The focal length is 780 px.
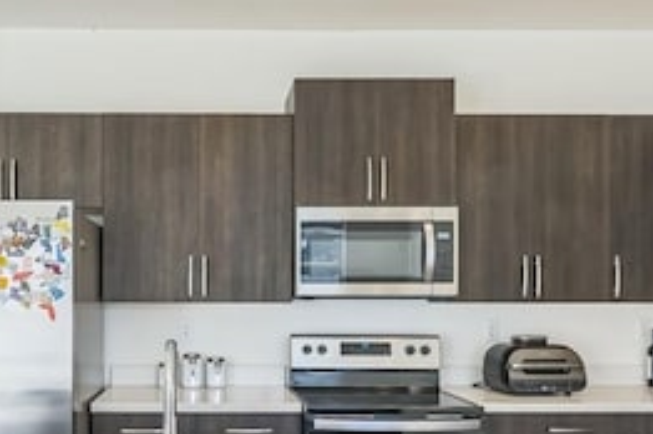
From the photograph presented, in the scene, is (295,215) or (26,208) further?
(295,215)

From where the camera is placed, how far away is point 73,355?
9.35ft

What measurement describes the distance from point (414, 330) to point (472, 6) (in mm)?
1542

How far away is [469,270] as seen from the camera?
372 centimetres

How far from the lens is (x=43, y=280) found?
9.24 ft

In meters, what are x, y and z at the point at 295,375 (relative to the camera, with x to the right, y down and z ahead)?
(-0.16, 0.77, 3.72)

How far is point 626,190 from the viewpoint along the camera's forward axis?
12.6ft

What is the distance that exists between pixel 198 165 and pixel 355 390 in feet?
4.25

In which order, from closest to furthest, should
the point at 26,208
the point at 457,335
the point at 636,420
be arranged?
the point at 26,208 < the point at 636,420 < the point at 457,335

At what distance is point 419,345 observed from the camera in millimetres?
3819

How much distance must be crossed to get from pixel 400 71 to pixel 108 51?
1467mm

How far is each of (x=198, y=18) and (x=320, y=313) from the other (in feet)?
5.07

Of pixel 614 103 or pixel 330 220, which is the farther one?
pixel 614 103

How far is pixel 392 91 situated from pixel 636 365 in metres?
1.87

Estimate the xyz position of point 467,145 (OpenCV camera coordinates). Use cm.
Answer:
(62, -31, 378)

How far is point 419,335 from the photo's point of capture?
391 centimetres

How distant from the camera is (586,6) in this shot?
154 inches

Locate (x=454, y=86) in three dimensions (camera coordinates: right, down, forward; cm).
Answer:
(58, -60, 390)

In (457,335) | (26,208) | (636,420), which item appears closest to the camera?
(26,208)

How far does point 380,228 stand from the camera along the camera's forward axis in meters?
3.59

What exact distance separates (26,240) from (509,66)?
2.60 meters

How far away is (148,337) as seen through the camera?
149 inches

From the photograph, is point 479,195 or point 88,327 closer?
point 88,327
